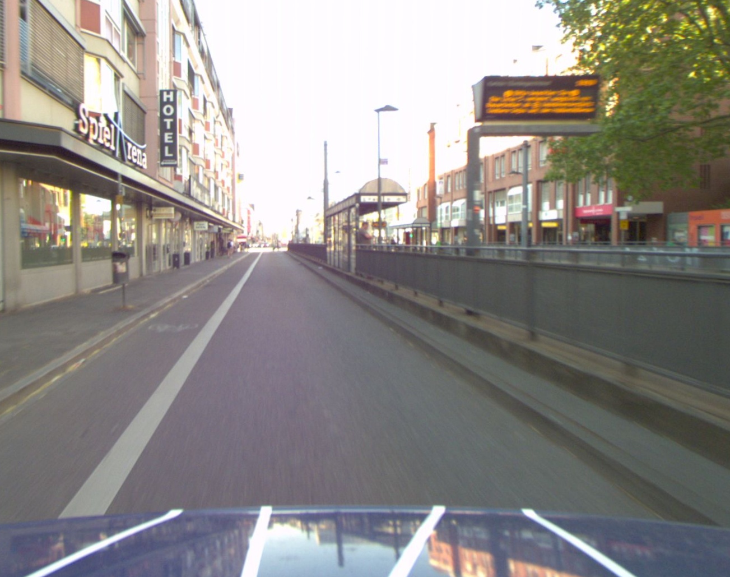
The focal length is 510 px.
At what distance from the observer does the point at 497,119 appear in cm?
718

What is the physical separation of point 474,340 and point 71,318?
25.1ft

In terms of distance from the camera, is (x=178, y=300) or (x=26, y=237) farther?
(x=178, y=300)

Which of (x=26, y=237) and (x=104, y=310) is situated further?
(x=104, y=310)

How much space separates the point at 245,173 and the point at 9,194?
200 ft

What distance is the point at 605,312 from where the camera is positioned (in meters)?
4.50

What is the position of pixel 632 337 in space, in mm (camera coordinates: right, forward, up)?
(1874, 4207, -336)

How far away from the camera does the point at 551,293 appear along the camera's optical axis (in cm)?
524

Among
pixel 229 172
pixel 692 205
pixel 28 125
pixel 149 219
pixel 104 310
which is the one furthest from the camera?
pixel 229 172

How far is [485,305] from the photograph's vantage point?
22.3 feet

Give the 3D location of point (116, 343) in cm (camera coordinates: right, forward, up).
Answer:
(-414, 788, -92)

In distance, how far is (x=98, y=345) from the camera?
7.34 m

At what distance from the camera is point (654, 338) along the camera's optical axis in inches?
158

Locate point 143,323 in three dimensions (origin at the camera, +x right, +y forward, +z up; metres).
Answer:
(-4.47, 9.62, -0.72)

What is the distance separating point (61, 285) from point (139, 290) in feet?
12.1

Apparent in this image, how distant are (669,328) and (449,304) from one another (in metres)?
4.28

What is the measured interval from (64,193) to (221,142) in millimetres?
36564

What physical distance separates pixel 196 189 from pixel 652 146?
25917 millimetres

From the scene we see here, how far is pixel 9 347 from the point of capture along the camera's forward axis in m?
6.82

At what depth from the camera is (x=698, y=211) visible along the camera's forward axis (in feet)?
115

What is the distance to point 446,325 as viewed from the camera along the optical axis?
7.72 meters

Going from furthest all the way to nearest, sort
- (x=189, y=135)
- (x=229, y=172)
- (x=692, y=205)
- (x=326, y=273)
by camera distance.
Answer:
1. (x=229, y=172)
2. (x=692, y=205)
3. (x=189, y=135)
4. (x=326, y=273)

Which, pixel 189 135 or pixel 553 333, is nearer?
pixel 553 333
